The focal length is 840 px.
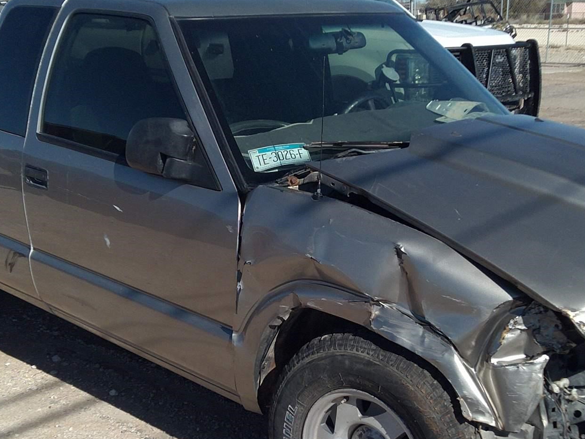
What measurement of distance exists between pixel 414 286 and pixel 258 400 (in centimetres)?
96

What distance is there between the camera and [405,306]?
2645 millimetres

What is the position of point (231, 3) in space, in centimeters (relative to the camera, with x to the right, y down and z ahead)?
(-27, -95, 381)

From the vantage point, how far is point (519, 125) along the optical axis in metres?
3.62

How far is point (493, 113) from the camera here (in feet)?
13.0

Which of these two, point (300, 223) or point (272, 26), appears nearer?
point (300, 223)

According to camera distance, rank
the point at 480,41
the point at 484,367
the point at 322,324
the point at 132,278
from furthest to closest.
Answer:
the point at 480,41 → the point at 132,278 → the point at 322,324 → the point at 484,367

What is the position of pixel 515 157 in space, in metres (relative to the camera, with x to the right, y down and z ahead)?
(0.82, -0.23, 3.14)

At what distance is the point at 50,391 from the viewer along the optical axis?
4.55 metres

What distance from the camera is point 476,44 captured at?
10.6 m

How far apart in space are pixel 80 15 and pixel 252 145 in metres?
1.28

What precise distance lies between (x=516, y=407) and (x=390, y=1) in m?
6.90

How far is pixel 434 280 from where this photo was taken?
2.60 m

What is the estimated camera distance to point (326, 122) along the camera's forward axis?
11.6 feet

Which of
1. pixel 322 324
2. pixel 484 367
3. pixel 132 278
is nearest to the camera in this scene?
pixel 484 367

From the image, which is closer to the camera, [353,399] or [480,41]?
[353,399]

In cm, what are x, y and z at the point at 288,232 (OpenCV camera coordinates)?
(-1, 5, 295)

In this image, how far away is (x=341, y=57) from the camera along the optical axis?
389cm

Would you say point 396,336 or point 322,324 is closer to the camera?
point 396,336

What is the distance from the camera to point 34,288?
14.0 feet

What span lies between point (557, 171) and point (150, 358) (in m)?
1.94

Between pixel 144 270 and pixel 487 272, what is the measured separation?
1563mm

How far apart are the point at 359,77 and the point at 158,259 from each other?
1232 millimetres
